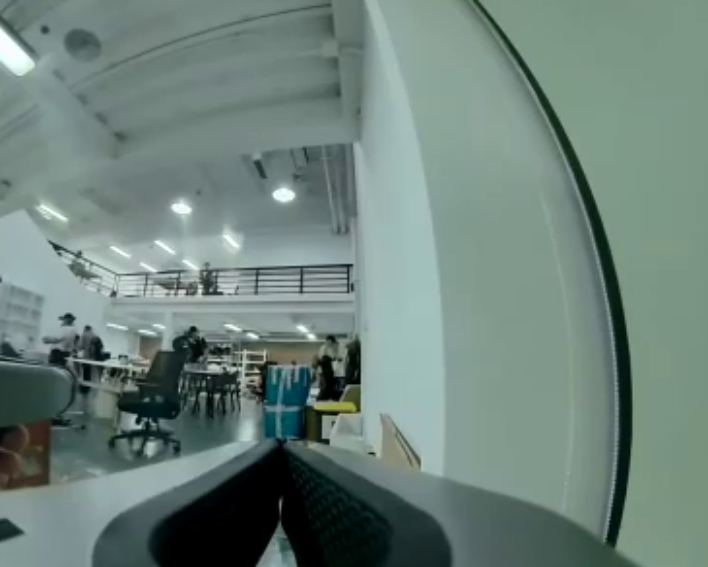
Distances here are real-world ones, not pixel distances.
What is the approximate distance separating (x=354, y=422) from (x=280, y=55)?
2.78 metres

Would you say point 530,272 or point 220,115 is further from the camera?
point 220,115

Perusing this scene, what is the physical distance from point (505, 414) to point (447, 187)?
0.28 m

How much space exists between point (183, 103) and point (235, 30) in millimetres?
730

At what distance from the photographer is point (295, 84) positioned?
1750 millimetres

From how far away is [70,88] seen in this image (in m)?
1.20

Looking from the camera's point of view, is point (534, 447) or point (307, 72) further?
point (307, 72)

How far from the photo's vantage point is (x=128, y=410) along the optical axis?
209.3 centimetres

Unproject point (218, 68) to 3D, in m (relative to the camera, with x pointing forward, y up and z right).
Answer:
(1.496, 1.410, -0.806)

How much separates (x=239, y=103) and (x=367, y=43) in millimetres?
1073

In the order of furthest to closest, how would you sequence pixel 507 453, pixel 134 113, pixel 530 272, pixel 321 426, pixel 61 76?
pixel 321 426
pixel 134 113
pixel 61 76
pixel 530 272
pixel 507 453

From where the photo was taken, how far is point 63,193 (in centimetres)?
188.3

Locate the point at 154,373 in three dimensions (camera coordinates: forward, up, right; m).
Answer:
(2.432, -0.940, -1.997)

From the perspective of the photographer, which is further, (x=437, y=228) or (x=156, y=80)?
(x=156, y=80)

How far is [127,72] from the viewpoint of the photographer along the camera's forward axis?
51.24 inches

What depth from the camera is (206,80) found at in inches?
61.15

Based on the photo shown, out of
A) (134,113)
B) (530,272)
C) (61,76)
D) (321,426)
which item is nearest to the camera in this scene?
(530,272)

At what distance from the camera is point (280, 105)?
1.89 metres

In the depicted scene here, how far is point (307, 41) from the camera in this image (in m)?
1.46

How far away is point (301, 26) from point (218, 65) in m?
0.59

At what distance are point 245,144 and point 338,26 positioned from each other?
1.03 m

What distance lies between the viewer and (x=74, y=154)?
167.1cm

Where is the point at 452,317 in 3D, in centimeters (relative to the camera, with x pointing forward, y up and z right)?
(33.1, -3.8, 11.2)
